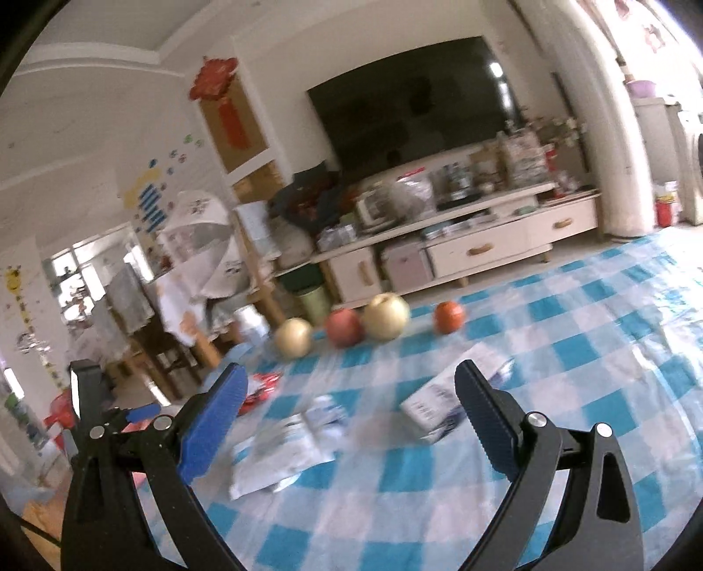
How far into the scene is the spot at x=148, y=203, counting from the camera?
2.01 meters.
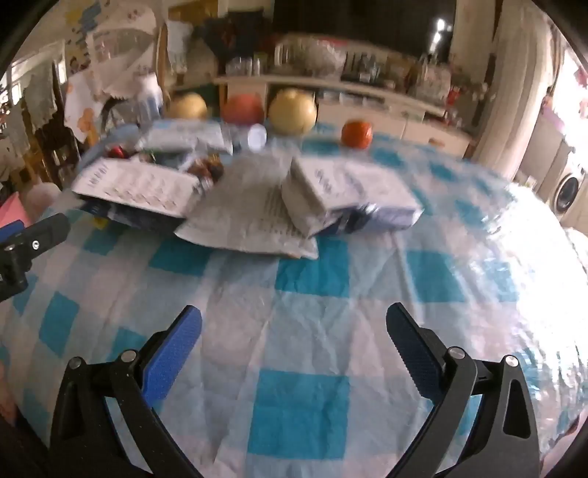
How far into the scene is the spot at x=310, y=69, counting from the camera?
1.01 meters.
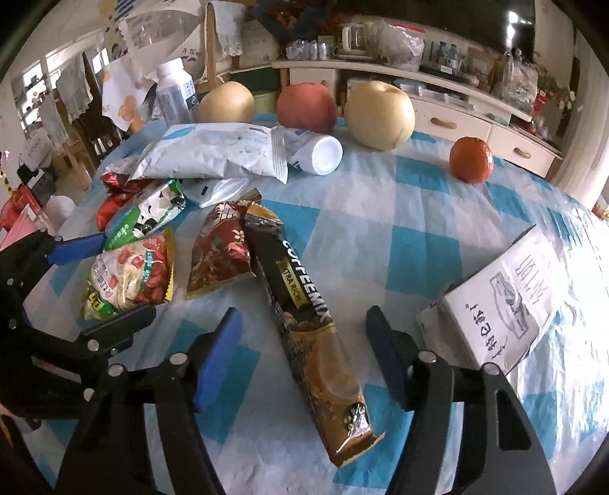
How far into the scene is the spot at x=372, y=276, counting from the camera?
0.14 meters.
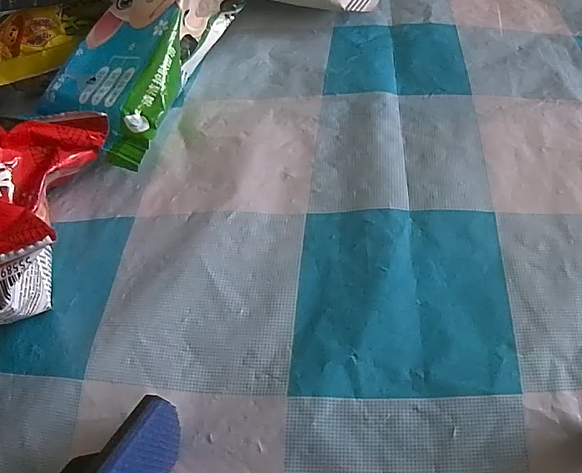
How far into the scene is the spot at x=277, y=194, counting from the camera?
0.16 meters.
